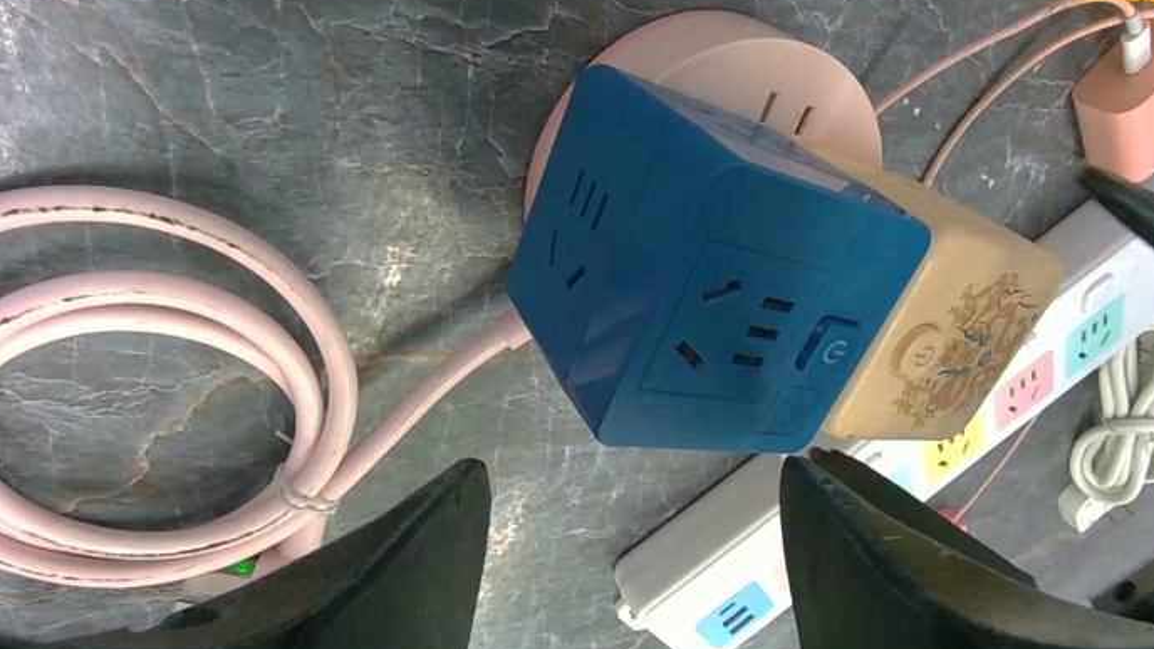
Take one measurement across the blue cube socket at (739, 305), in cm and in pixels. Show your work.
Actual span: about 7.9 cm
Edge pixels: (526, 223), (863, 353)
Span in pixels = sqrt((863 - 526)^2 + (353 - 223)^2) = 361 px
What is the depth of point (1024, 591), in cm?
8.2
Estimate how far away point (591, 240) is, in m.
0.142
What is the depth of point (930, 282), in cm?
15.4
